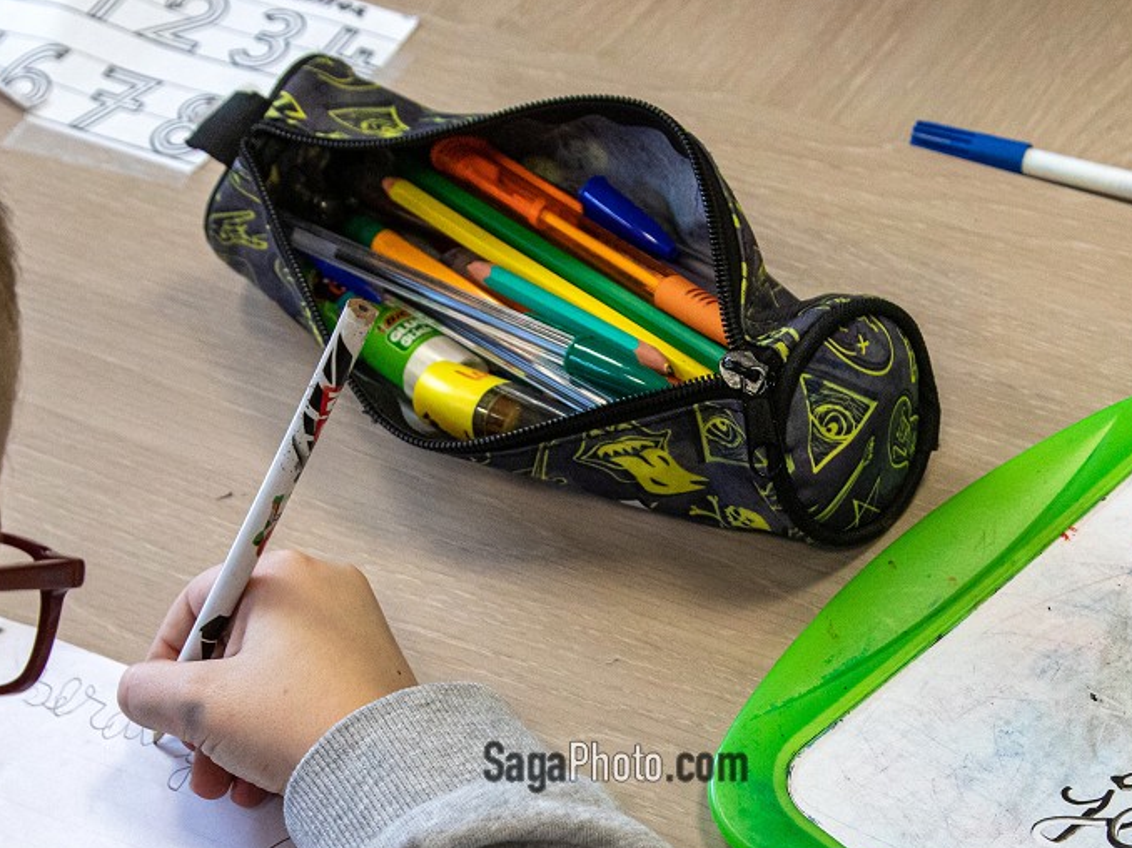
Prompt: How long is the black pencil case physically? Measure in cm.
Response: 21.3 cm or so.

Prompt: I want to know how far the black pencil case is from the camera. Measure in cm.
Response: 78.3 cm, roughly.

